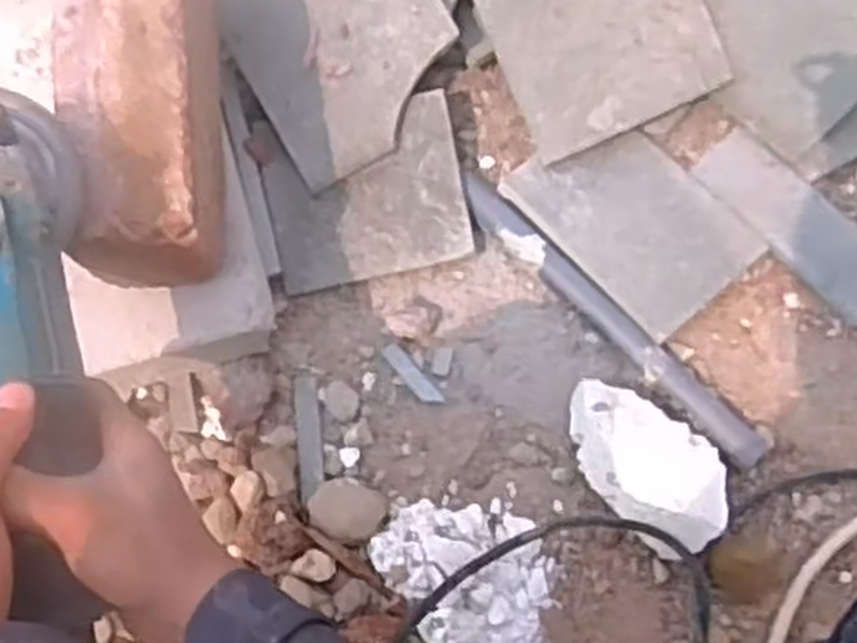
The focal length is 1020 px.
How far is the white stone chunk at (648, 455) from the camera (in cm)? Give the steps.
Edge pixels: (568, 419), (728, 514)
True size ≈ 11.6 cm
Apparent size = √((728 - 568)² + (514 - 419)²) = 186 px
Distance = focal length · true size / apparent size = 1020 · 11.6 / 186 = 63.6 cm
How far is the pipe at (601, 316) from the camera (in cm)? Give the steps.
Edge pixels: (463, 181), (760, 462)
True size ≈ 26.7 cm
Apparent size = √((760 - 463)² + (462 - 181)²) = 409 px
Distance = focal length · true size / apparent size = 1020 · 26.7 / 409 = 66.6 cm
